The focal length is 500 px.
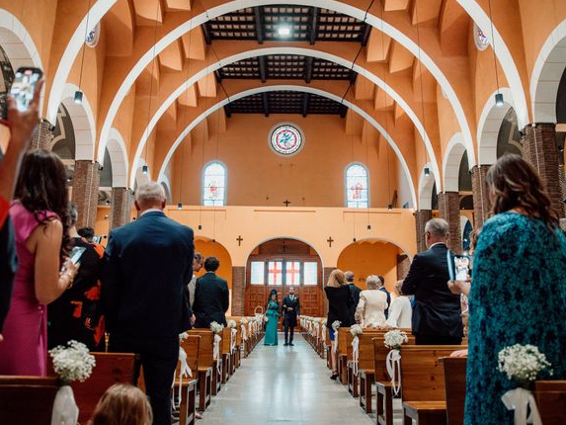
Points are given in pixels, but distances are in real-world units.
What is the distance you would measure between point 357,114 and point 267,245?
7197 mm

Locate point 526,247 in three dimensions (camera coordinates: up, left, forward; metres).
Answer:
(-0.14, -0.95, 1.95)

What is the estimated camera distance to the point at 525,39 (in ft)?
32.5

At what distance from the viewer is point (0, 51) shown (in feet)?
30.3

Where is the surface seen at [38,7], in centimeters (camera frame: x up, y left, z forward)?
(379, 453, 916)

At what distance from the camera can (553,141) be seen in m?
9.53

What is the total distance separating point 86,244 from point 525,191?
2269mm

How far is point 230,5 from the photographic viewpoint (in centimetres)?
1317

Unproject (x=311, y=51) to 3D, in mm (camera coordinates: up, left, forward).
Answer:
(5268, -940, 16282)

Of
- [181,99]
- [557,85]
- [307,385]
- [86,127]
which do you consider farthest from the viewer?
[181,99]

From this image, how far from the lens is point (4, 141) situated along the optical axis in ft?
27.2

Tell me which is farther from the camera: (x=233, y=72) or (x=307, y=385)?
(x=233, y=72)

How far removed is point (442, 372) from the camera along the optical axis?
3694 millimetres

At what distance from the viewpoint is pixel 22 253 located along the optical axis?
1.99 m

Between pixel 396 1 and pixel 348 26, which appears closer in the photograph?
pixel 396 1

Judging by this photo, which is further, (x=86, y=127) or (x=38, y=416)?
(x=86, y=127)

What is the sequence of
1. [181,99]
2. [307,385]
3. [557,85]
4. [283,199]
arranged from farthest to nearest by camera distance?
1. [283,199]
2. [181,99]
3. [557,85]
4. [307,385]

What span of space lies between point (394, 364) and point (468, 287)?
1957mm

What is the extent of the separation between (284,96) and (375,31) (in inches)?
283

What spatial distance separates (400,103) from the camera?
1571 cm

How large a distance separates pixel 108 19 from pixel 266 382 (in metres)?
10.3

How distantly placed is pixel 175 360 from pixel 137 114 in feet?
46.5

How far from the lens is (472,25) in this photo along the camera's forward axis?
12734 mm
